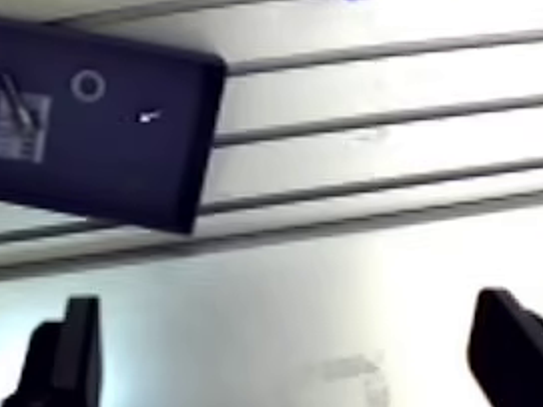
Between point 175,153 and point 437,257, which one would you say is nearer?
point 175,153

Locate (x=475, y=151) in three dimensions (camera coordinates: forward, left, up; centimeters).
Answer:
(57.5, -15.7, 4.0)

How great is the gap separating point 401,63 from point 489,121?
84mm

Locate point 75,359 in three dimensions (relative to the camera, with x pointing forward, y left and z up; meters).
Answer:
(0.133, 0.035, -0.028)

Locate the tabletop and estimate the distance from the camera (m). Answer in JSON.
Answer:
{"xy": [453, 57], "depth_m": 0.548}

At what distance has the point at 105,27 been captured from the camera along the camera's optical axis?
1.692 ft

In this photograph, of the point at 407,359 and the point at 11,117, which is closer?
the point at 11,117

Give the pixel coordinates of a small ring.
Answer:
(89, 89)

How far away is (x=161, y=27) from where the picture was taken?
1.705 feet

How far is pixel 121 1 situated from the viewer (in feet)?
1.670

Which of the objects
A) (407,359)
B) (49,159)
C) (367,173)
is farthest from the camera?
(407,359)

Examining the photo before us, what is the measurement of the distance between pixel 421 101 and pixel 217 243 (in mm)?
185

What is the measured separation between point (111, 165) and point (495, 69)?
293 millimetres

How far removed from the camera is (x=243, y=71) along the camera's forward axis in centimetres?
54.3

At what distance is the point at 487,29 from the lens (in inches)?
21.38

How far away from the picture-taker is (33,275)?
1.835 feet

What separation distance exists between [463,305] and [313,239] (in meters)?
0.141

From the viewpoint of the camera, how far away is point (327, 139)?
560mm

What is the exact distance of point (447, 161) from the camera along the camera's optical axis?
1.887 feet
